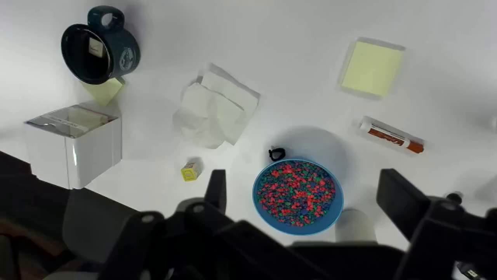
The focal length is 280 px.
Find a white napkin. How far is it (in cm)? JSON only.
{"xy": [216, 110], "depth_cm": 59.2}
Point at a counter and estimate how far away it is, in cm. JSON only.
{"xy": [287, 46], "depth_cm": 51.2}
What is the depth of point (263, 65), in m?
0.537
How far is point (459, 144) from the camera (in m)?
0.511
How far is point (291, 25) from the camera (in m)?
0.496
